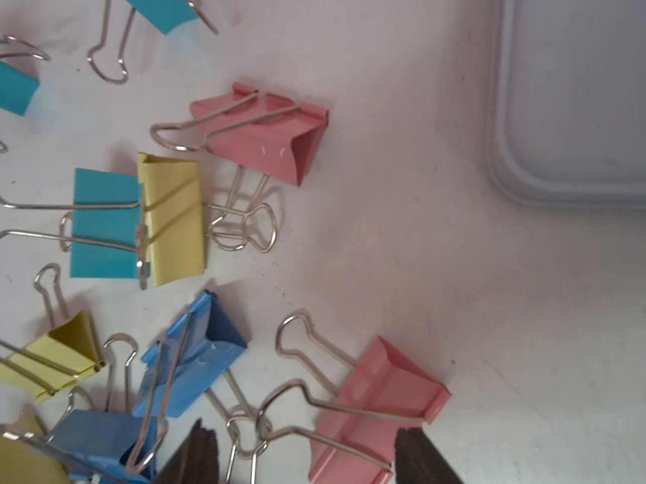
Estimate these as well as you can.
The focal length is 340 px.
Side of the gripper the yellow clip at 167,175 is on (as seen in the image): left
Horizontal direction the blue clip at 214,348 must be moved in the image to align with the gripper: right.
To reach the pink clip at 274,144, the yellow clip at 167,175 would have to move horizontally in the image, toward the right.
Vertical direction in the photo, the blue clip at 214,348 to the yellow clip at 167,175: up.
